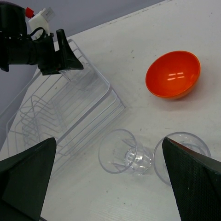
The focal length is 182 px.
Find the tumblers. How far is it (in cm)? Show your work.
Position in the image: (123, 151)
Opposite edges: (124, 171), (126, 129)
Apparent size = √((126 − 124)² + (171 − 129)²) = 42 px
Physical size ≈ 9.7 cm
Depth = focal length × physical size ÷ apparent size = 182 × 9.7 ÷ 42 = 42.0 cm
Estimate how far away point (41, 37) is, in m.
0.44
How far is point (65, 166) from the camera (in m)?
0.51
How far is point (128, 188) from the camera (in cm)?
38.2
